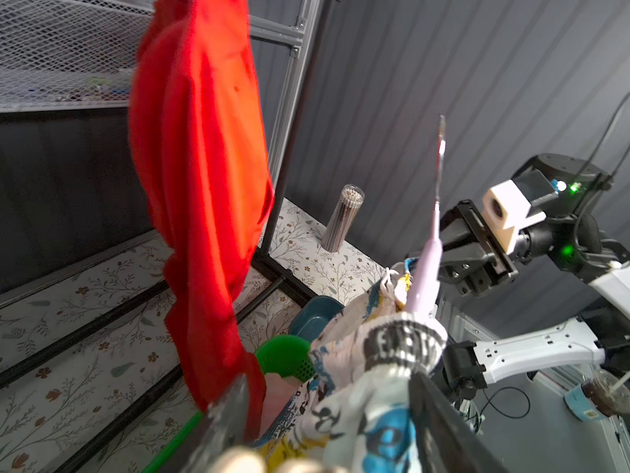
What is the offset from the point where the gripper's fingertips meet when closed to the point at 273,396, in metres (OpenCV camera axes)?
(-0.070, 0.189, 0.334)

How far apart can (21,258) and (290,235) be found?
1.851 feet

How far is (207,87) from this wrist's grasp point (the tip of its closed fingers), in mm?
114

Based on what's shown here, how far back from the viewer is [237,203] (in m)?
0.15

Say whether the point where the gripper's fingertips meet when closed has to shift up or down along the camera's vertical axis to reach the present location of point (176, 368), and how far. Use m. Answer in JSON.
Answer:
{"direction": "down", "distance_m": 0.160}

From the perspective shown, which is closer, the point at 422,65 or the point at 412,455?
the point at 412,455

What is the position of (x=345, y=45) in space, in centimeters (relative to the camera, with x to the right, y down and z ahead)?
(8.3, -48.0, 70.8)

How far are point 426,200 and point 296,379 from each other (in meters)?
0.56

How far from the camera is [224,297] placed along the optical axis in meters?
0.17

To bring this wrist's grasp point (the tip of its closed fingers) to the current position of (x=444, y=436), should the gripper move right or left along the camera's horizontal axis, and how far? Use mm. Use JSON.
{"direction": "right", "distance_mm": 27}

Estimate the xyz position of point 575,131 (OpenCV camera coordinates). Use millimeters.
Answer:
(554, -209, 535)

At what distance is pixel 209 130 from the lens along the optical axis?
4.54 inches

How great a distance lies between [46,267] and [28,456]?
12.45 inches

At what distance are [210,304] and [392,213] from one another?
2.397 feet

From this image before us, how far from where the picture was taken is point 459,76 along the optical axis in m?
0.60

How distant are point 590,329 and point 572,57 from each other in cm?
48.7

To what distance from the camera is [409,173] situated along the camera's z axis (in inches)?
29.47

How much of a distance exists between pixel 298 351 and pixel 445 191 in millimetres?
550

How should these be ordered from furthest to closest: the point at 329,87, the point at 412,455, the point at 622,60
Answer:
1. the point at 329,87
2. the point at 622,60
3. the point at 412,455

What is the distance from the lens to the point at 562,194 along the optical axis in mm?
276

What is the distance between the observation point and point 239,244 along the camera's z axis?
0.17 meters

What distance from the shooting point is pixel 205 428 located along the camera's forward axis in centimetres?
7.0

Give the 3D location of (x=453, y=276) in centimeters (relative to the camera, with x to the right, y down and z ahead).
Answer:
(16.5, 4.5, 30.8)

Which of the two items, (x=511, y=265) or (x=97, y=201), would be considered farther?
(x=97, y=201)

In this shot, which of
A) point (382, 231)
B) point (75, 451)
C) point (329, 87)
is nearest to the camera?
point (75, 451)

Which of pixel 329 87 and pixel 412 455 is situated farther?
pixel 329 87

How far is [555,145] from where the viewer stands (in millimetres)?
560
